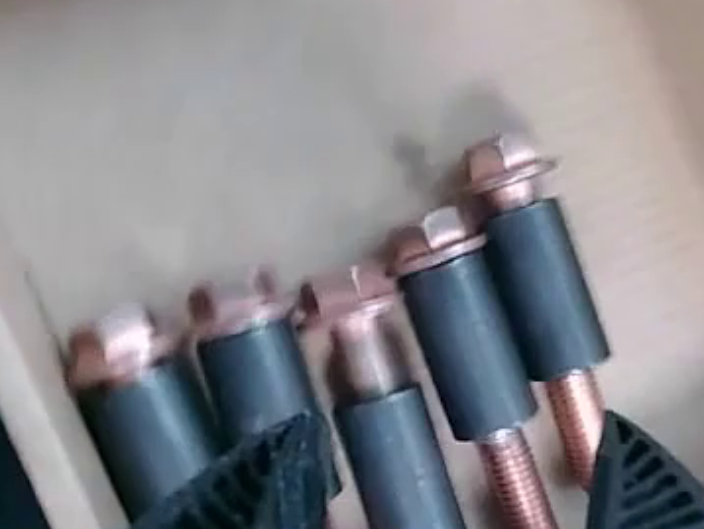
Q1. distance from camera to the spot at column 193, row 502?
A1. 10.6 cm

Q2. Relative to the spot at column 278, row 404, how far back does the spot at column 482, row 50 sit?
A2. 3.5 cm

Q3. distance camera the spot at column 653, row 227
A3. 20.1 cm

